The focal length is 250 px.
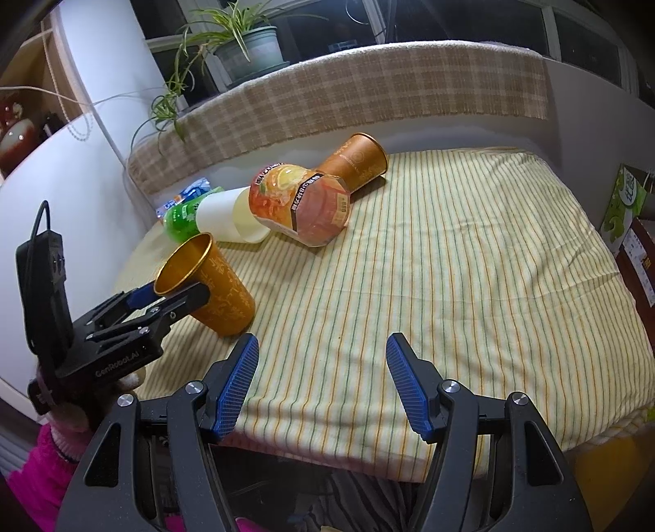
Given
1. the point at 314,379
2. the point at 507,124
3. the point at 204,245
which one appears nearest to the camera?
the point at 314,379

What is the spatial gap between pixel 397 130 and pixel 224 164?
0.34 m

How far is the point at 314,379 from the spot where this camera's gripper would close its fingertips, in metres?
0.07

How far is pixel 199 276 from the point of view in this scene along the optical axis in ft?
0.58

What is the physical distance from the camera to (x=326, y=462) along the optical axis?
144mm

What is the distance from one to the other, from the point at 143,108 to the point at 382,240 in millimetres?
778

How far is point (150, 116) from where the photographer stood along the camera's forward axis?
51.4cm

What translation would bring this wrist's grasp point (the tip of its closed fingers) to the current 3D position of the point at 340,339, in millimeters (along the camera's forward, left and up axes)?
(69, -13, -19)

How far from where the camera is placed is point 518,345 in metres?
0.14

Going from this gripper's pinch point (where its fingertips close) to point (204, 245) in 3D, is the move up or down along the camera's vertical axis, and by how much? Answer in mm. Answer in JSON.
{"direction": "up", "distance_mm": 60}

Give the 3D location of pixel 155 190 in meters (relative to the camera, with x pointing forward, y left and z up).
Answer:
(0.526, 0.437, 0.211)

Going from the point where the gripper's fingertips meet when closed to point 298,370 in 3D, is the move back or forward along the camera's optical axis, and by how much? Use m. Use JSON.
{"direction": "forward", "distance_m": 0.061}

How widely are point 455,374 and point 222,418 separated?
0.15 meters

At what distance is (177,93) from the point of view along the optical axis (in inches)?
12.92

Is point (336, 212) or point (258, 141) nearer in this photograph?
point (336, 212)

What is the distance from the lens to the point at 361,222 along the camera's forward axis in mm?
287

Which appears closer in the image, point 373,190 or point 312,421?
point 312,421

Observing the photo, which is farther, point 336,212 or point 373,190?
point 373,190

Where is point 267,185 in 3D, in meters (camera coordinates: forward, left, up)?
(0.254, 0.059, 0.092)

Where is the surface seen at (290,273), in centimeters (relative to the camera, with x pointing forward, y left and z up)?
(26.6, 3.5, -0.2)

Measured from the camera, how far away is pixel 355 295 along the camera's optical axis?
223mm

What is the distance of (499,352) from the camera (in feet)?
0.47

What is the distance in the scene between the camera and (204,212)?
0.30 meters

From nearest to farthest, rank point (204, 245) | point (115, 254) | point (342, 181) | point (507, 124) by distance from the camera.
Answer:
point (204, 245), point (342, 181), point (507, 124), point (115, 254)

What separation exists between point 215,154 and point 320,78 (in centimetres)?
25.9

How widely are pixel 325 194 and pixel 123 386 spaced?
0.25 metres

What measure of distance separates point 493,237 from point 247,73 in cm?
52.4
